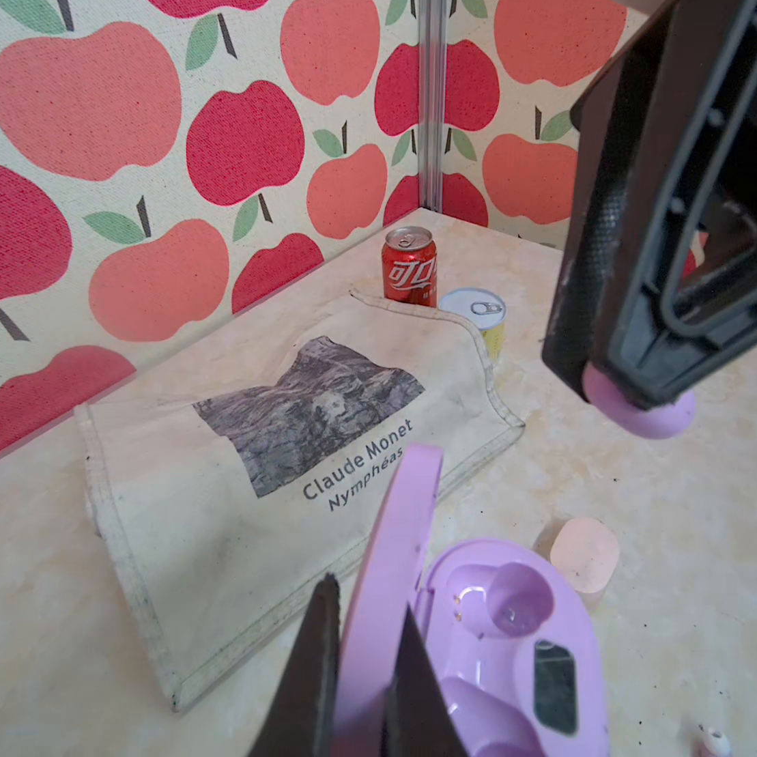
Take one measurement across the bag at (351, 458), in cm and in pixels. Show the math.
Actual size: about 35.3 cm
Opposite edges: (113, 565), (497, 393)
Size in pixels = sqrt((497 - 113)^2 + (565 - 393)^2) = 421 px
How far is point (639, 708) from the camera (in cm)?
28.5
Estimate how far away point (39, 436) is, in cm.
52.0
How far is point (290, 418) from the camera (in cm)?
37.9
